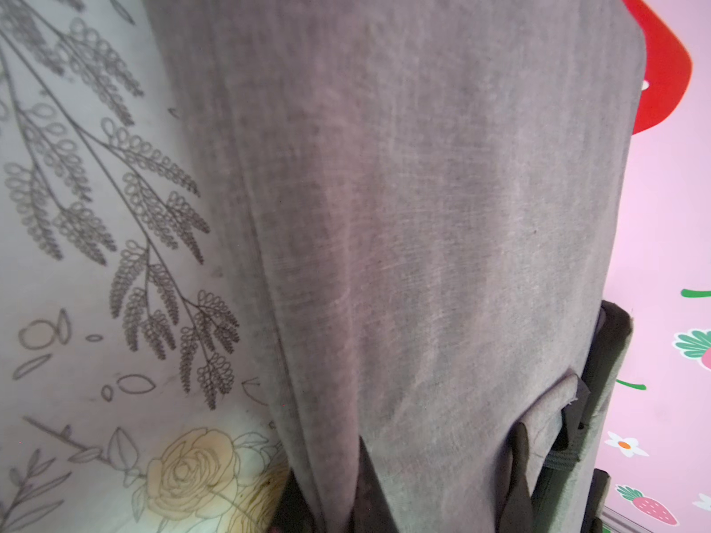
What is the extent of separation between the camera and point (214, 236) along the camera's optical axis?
3.27 inches

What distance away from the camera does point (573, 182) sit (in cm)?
17.7

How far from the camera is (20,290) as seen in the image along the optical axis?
0.188ft

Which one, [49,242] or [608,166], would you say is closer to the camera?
[49,242]

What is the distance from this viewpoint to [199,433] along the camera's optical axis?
0.086 m

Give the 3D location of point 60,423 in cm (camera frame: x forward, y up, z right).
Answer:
(6.4, -3.5, -7.0)

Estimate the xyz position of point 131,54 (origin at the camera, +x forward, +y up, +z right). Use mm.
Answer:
(66, 45, -51)

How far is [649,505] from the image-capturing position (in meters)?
0.668

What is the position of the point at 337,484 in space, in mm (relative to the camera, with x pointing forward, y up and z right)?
(74, -52, -5)

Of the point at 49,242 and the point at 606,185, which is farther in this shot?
the point at 606,185

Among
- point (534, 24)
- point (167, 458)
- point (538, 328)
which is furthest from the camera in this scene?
point (538, 328)

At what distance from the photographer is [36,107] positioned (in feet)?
0.186

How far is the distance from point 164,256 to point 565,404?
0.347m

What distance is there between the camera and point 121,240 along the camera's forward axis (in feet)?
0.224

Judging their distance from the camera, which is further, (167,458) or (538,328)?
(538,328)

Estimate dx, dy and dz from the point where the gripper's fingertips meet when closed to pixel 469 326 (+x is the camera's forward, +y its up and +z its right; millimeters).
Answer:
(26, 31, 51)

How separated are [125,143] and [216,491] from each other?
0.099 meters

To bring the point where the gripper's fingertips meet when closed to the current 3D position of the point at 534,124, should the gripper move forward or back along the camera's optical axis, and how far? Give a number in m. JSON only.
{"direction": "forward", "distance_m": 0.031}

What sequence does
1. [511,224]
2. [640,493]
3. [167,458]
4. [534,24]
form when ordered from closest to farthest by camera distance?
[167,458] → [534,24] → [511,224] → [640,493]

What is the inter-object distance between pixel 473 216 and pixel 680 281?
512 mm

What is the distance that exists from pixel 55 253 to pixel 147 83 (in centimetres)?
4.2

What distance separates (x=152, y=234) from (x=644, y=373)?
0.724m

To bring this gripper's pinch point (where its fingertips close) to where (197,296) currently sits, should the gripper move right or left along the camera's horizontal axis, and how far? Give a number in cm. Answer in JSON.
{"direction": "left", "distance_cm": 3.8}

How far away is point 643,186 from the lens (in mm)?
400

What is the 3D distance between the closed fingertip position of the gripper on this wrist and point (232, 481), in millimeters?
38

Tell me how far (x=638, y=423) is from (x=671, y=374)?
141mm

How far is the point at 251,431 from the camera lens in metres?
0.098
